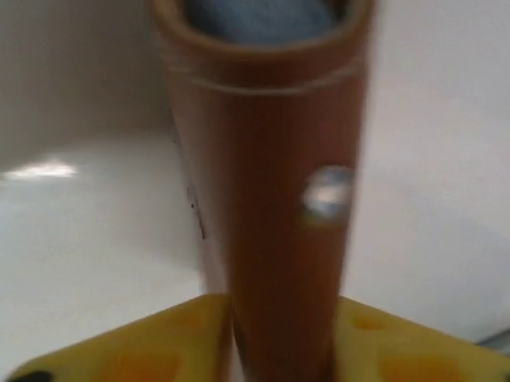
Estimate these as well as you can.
Euclidean distance to the brown leather card holder near (281, 141) from fingertips - 5 cm
